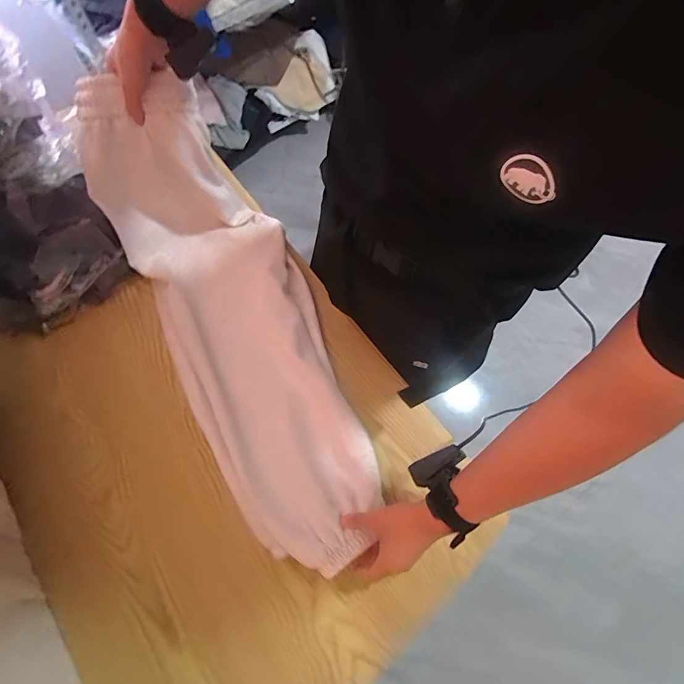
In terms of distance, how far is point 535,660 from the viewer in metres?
1.41

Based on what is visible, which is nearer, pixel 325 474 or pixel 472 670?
pixel 325 474

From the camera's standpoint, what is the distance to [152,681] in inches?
19.02

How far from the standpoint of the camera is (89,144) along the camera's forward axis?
1.847 feet

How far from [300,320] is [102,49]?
1.03 metres

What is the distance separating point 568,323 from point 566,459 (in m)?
1.24

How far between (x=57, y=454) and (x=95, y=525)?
0.418ft

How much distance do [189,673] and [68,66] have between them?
5.635 ft

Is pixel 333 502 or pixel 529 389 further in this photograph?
pixel 529 389

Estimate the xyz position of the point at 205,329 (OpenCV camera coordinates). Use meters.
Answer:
(-0.222, -0.020, 0.619)

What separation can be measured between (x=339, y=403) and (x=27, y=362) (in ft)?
1.70

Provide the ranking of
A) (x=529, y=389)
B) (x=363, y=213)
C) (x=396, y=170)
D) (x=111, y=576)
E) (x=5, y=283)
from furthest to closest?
(x=529, y=389) > (x=5, y=283) > (x=111, y=576) > (x=363, y=213) > (x=396, y=170)

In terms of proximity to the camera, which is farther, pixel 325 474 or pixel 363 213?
pixel 325 474

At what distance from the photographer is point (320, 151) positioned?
1716 mm

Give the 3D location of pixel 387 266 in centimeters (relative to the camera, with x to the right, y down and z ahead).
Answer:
(5.1, -8.6, 43.1)

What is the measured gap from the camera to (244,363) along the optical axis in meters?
0.61

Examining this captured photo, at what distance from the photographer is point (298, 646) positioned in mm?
511

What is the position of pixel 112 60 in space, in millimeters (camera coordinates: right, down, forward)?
(-304, -373, 503)

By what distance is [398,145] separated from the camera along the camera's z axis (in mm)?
314

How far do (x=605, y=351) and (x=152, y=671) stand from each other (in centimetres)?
64.5

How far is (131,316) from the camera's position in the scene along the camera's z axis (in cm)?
67.3

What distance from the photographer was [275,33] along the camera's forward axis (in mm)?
1502

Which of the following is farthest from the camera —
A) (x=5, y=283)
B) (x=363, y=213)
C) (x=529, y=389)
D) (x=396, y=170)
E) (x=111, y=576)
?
(x=529, y=389)
